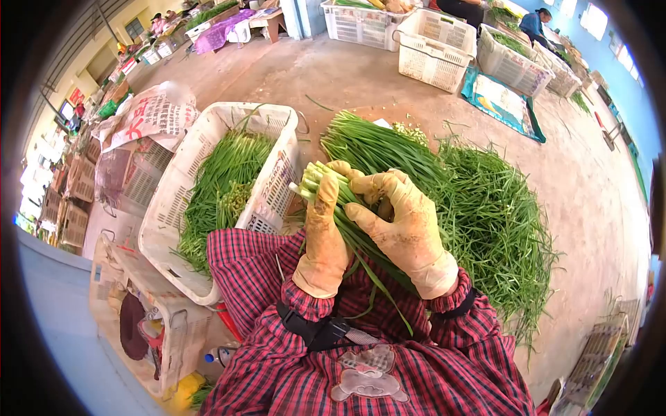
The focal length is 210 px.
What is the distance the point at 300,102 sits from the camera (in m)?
1.151

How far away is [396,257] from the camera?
223mm

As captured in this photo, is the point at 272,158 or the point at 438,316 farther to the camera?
the point at 272,158

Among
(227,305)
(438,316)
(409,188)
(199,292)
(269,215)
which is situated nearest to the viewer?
(409,188)

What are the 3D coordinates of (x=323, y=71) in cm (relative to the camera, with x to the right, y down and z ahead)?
(-12.3, -91.8, 125.3)

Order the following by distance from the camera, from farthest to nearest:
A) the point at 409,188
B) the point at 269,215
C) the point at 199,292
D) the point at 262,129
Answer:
the point at 262,129, the point at 269,215, the point at 199,292, the point at 409,188

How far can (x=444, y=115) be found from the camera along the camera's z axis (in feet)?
3.442

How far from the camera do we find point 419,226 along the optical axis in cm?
20.9

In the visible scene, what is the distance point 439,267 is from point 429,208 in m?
0.067

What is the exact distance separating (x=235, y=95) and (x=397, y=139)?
1249 millimetres

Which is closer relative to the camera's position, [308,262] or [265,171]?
[308,262]

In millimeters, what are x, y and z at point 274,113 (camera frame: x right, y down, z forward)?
(-233, -322, 672)

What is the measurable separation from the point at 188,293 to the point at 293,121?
0.613m

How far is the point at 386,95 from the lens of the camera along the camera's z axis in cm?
112.0

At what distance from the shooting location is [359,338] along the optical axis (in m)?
0.323

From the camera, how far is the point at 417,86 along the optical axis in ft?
3.754

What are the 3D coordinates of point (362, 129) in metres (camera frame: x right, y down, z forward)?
(0.064, -0.230, 0.618)

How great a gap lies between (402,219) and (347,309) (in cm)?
23.9

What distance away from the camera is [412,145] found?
60.8 centimetres

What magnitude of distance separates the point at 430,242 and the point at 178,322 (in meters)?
0.764

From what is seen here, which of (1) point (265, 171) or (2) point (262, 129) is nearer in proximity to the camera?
(1) point (265, 171)

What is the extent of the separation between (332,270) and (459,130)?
1.118m

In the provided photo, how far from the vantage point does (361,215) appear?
234 millimetres
